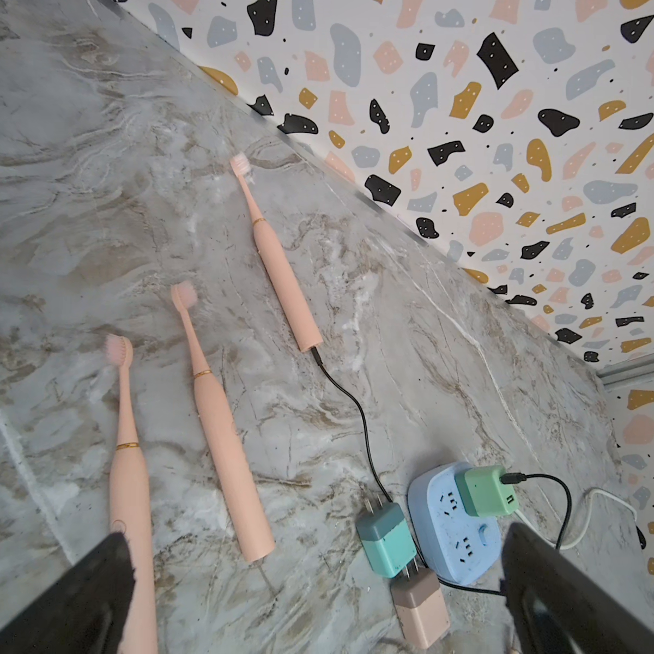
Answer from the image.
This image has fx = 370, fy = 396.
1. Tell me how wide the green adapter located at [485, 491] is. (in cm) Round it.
Just about 5 centimetres.
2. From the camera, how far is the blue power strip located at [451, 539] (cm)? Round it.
Maybe 36 centimetres.
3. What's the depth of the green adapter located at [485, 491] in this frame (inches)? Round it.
Roughly 14 inches from the viewpoint.
